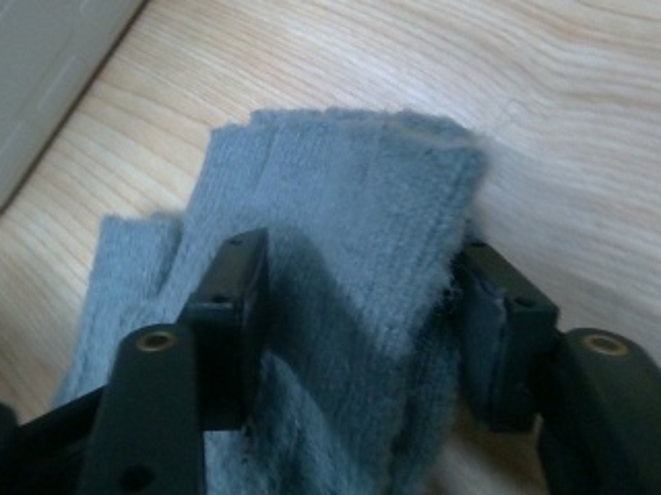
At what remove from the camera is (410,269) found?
84 mm

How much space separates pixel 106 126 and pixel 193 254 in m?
0.087

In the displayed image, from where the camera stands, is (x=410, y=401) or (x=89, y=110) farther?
(x=89, y=110)

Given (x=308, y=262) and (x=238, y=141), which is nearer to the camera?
(x=308, y=262)

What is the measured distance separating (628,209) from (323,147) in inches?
2.75

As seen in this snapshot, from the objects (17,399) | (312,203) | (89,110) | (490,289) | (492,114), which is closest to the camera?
(490,289)

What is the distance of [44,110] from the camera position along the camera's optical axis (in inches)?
6.44

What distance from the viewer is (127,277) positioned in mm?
119

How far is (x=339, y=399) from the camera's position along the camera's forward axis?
84 millimetres

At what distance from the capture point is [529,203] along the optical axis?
4.35 inches

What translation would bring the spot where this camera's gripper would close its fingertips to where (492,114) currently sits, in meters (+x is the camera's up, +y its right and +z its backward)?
(0.041, 0.039, -0.006)

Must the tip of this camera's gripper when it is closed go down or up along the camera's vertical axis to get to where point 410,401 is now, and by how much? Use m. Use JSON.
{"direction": "down", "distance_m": 0.023}

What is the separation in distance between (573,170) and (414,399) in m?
0.067

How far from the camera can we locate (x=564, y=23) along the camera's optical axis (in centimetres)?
11.9

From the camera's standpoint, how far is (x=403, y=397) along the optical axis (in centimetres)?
8.3

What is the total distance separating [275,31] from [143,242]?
85 millimetres

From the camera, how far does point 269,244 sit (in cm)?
10.1

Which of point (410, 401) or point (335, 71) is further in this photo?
point (335, 71)

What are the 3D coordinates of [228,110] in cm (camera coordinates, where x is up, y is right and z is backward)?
(4.6, -3.4, -14.9)

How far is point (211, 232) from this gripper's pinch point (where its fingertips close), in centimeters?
3.5

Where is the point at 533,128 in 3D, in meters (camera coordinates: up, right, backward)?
(0.030, 0.051, -0.115)

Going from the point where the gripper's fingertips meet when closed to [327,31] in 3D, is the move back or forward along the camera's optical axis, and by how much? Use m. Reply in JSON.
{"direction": "forward", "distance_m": 0.031}

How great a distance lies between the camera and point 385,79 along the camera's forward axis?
133mm

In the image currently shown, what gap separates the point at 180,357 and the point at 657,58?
0.125 meters

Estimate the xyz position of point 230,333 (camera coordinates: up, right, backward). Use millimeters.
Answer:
(-14, -16, -71)

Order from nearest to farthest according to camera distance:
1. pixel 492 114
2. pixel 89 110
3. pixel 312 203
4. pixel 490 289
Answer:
1. pixel 490 289
2. pixel 312 203
3. pixel 492 114
4. pixel 89 110

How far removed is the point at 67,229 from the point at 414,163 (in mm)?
134
